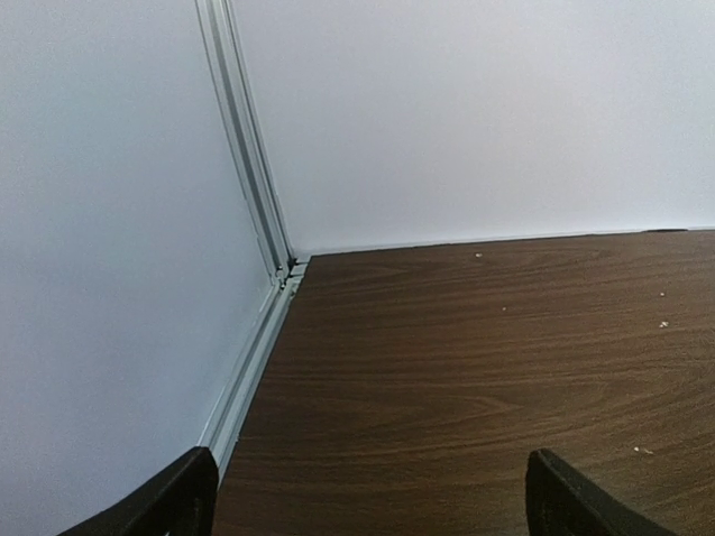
camera depth of point (556,159): 398 mm
nearer to lens (point (588,99) / point (519,224)): point (588,99)
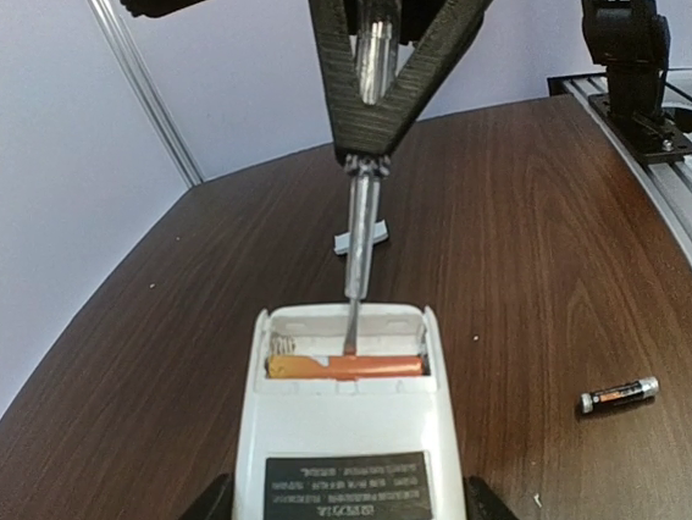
camera depth of point (541,142): 410 mm
nearer to lens (point (443,294) / point (294,286)): point (443,294)
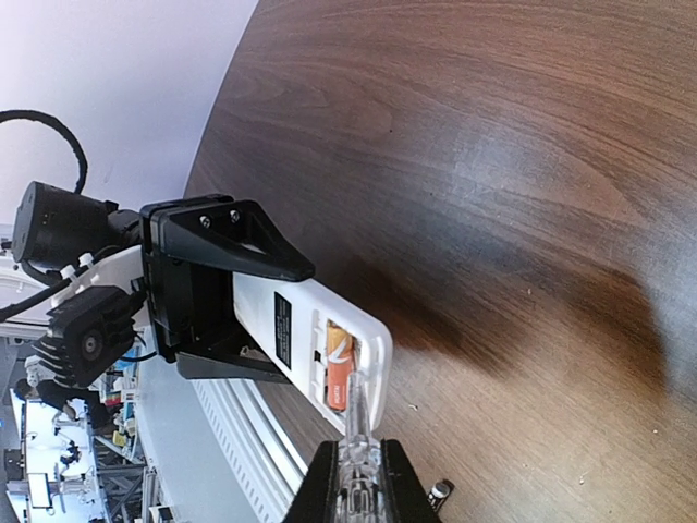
camera depth of point (658,259): 122 mm
nearer to lens (point (607,323) / point (457,335)): point (607,323)
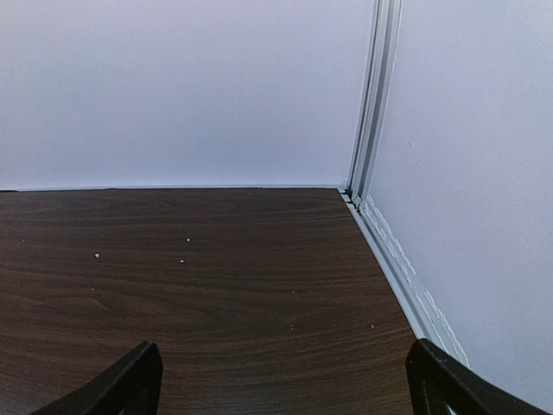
camera depth of point (259,24): 358 mm
